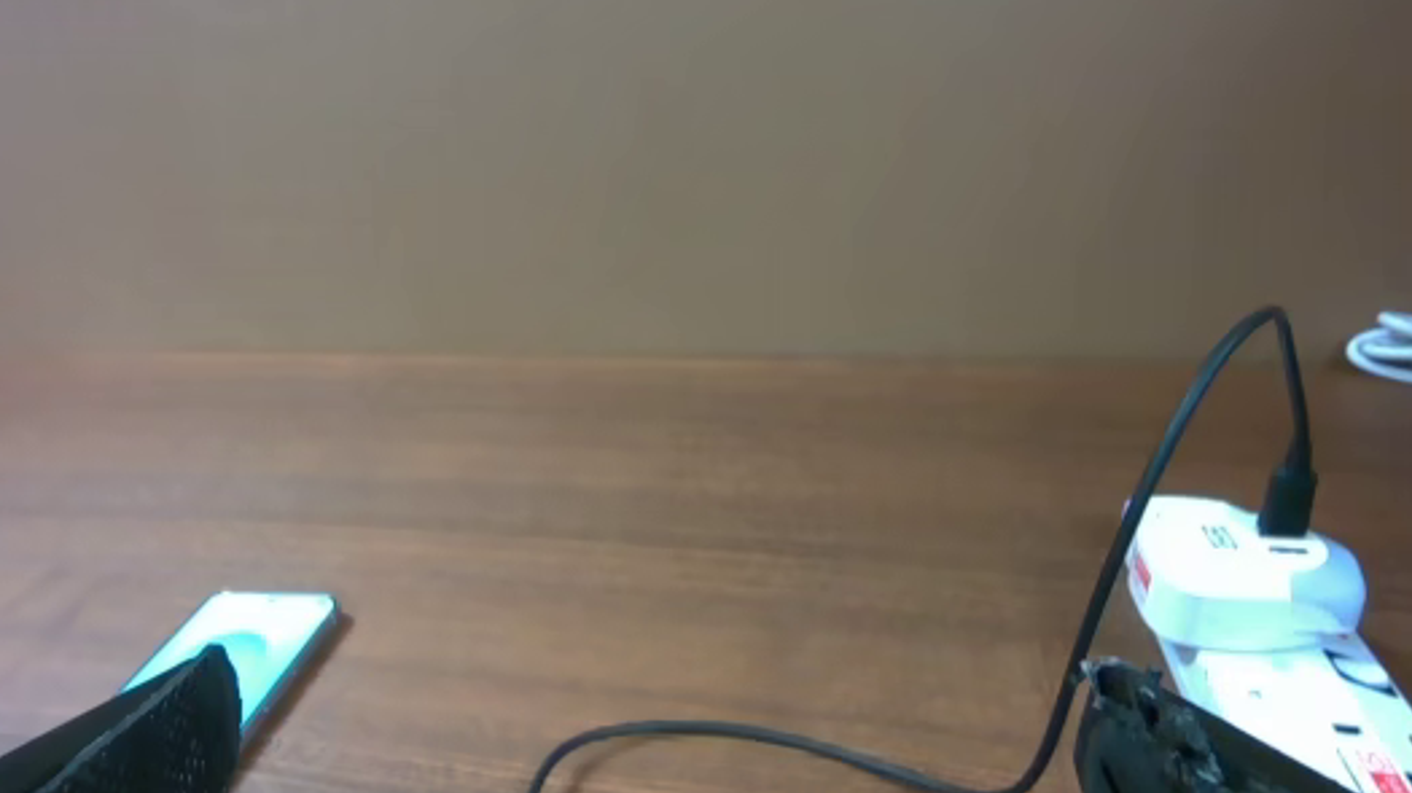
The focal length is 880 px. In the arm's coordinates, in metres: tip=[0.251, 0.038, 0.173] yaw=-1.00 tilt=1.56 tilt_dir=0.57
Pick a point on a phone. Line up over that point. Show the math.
Phone: at (272, 627)
Going straight down, the gripper lands: below the picture
Gap right in the picture ≈ -0.186 m
Gap up in the picture ≈ 0.230 m
Picture right, in the arm's axes = (cos(yaw), sin(yaw)) = (cos(-1.00), sin(-1.00)) = (0.540, -0.841)
Picture up, in the arm's axes = (-sin(yaw), cos(yaw)) = (0.841, 0.540)
Move = gap right × picture right + gap up × picture up = -0.186 × (0.540, -0.841) + 0.230 × (0.841, 0.540) = (0.093, 0.281) m
Target = tip + move = (0.251, 0.038) + (0.093, 0.281) = (0.344, 0.319) m
Length of the move = √(0.093² + 0.281²) = 0.296 m
Lined up before moving (within 0.02 m)? 0.296 ≥ 0.02, so no
